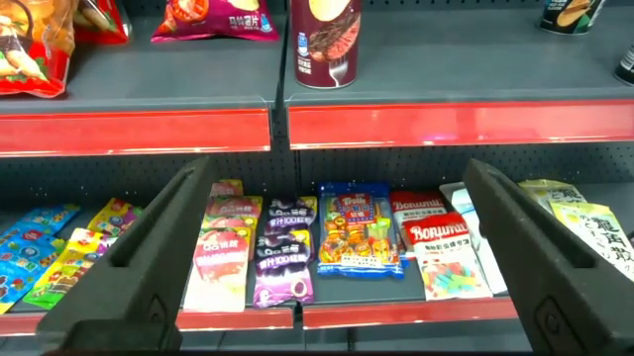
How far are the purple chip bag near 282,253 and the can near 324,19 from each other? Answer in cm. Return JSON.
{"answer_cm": 46.6}

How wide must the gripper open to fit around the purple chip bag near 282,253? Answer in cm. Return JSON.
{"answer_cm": 9.5}

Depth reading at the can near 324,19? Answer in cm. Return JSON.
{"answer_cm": 27.4}

